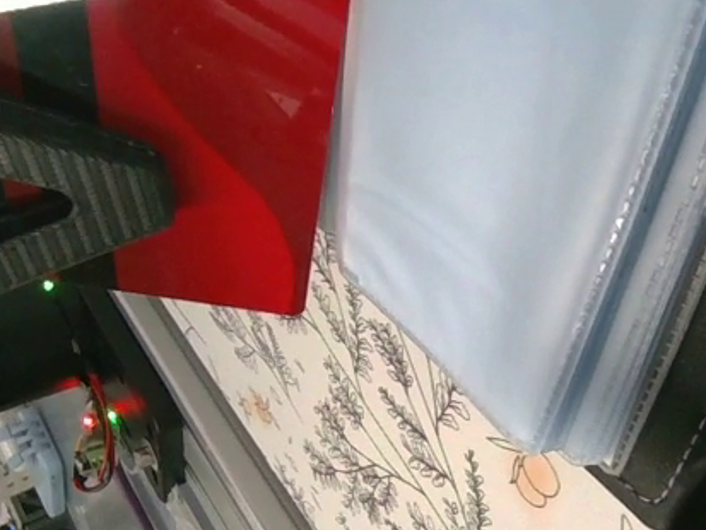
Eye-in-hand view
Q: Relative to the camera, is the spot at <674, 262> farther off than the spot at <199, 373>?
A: Nope.
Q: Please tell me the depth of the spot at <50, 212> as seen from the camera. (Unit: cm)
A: Roughly 14.0 centimetres.
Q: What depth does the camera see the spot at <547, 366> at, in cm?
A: Roughly 9.6 centimetres.
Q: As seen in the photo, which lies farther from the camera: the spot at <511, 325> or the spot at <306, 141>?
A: The spot at <306, 141>.
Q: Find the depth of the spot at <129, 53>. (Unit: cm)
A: Roughly 12.7 centimetres.
